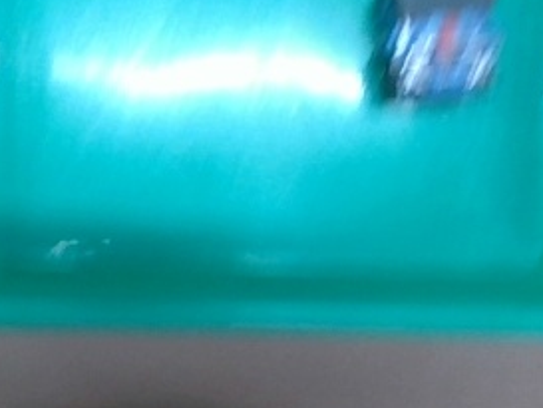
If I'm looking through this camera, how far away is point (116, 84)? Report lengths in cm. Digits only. 28.3
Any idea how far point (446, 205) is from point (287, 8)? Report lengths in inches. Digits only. 3.7
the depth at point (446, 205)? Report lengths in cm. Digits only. 30.1
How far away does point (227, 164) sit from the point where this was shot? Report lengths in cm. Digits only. 28.9
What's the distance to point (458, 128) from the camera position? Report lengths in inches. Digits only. 11.8
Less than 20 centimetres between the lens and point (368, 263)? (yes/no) No.
